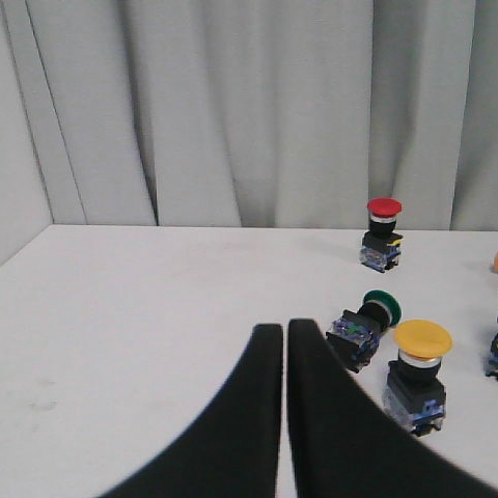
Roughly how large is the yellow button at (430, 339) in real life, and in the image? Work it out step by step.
Physical span ≈ 3.6 cm
Edge pixels: (394, 339), (450, 339)
Apparent span = 450 - 394 = 56 px
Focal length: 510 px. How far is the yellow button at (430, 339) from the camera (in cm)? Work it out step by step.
Depth = focal length * physical span / apparent span = 510 * 3.6 / 56 = 32.8 cm
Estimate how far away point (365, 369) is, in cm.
42.1
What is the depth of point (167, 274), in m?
0.576
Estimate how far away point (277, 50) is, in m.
0.584
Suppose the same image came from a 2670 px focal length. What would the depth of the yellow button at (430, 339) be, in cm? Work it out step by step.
Depth = focal length * physical span / apparent span = 2670 * 3.6 / 56 = 171.6 cm
